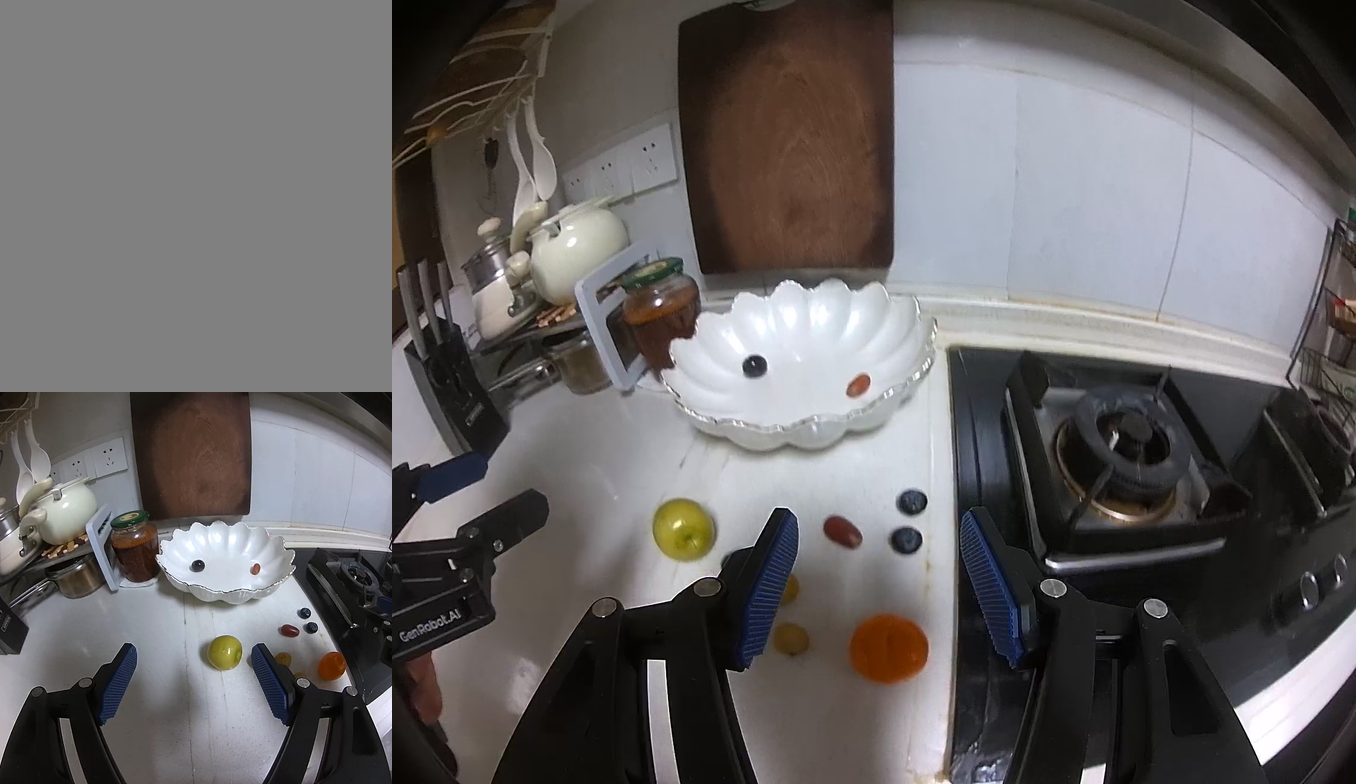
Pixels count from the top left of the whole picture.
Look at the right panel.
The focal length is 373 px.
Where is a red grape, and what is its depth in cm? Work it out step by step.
Location: (842, 530)
Opposite edges: (823, 522), (862, 542)
Size in pixels = √((862 − 823)² + (542 − 522)²) = 44 px
True size ≈ 3.1 cm
Distance from the camera = focal length × true size ÷ size in pixels = 373 × 3.1 ÷ 44 = 26.3 cm
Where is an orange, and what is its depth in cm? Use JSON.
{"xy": [889, 647], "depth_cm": 17.1}
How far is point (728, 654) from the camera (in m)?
0.060
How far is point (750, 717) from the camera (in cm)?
15.9
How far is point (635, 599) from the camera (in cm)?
21.3
